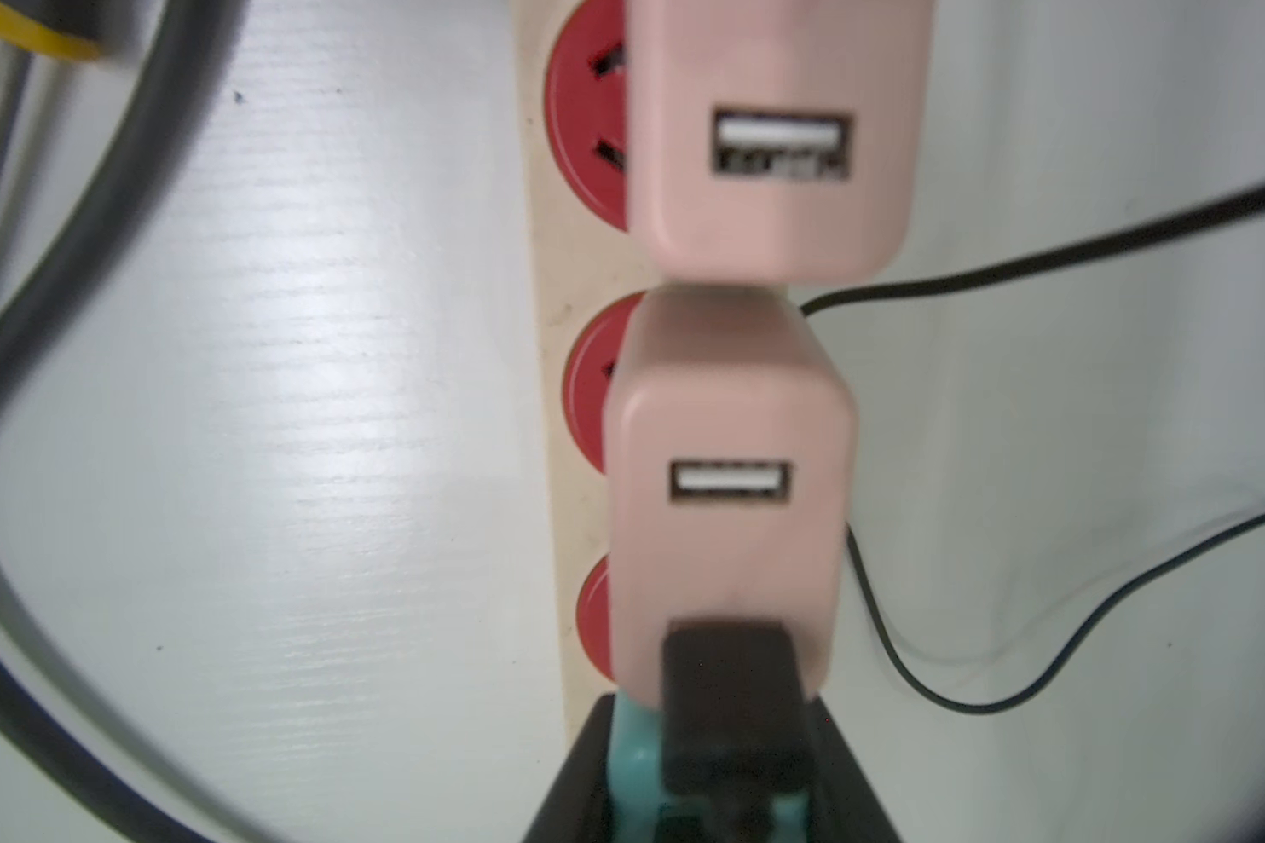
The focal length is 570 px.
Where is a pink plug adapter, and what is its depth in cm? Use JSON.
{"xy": [781, 8], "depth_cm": 4.9}
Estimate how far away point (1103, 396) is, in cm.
14.0
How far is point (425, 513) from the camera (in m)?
0.129
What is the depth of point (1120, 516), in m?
0.153
